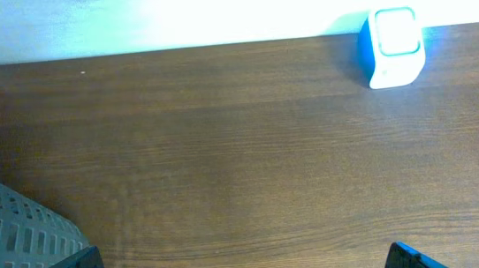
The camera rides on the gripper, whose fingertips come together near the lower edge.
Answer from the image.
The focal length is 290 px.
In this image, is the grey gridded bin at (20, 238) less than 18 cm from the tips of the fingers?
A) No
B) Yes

A) No

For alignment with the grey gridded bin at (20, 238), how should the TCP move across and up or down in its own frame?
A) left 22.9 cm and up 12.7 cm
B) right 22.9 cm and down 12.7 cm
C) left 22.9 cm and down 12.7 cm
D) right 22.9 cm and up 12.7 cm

C) left 22.9 cm and down 12.7 cm

